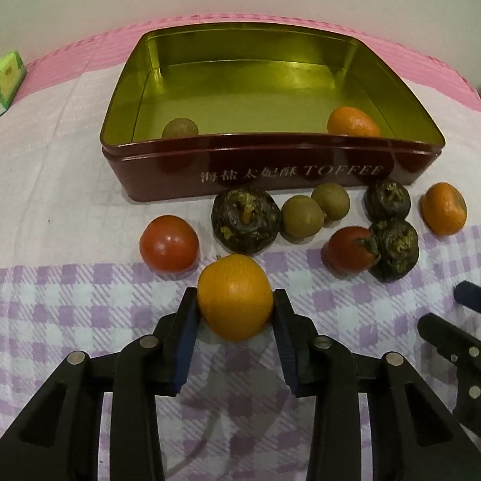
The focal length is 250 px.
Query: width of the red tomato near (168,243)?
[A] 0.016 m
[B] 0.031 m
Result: [B]
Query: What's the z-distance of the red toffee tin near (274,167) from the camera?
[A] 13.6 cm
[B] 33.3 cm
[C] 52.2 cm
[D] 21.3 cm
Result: [A]
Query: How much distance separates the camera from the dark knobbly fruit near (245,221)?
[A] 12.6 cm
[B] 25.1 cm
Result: [A]
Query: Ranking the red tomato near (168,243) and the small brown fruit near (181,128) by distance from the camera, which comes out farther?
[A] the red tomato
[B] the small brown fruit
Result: [B]
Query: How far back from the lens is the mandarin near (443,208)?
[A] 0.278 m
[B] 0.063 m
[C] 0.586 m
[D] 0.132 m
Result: [D]
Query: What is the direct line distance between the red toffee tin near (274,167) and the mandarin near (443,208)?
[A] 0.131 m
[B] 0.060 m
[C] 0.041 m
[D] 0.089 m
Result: [A]
